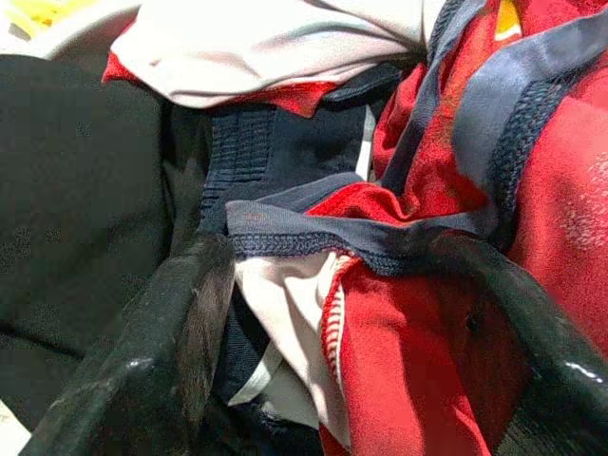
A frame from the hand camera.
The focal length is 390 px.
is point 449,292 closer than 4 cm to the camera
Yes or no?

no

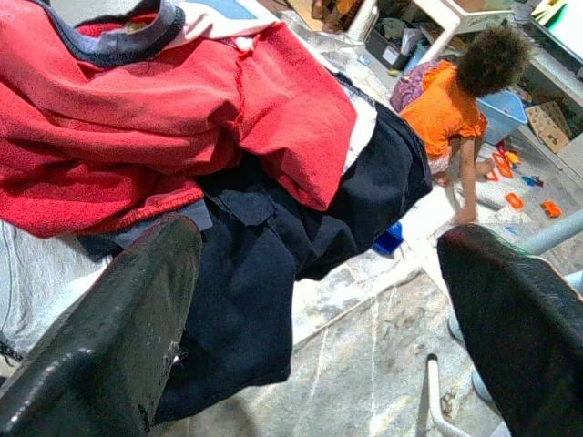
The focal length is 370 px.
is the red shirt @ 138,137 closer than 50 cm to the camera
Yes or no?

yes

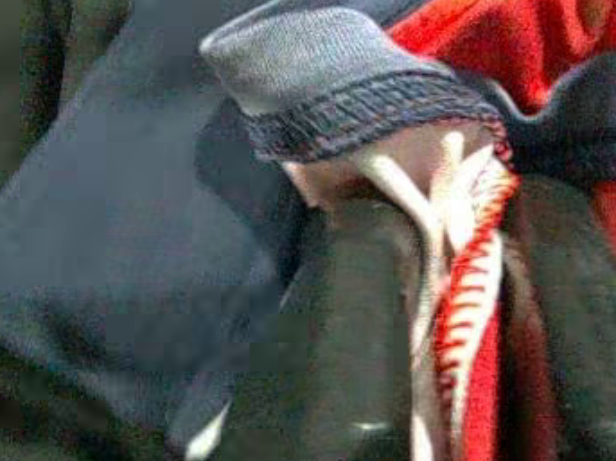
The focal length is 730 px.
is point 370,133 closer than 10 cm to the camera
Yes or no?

yes

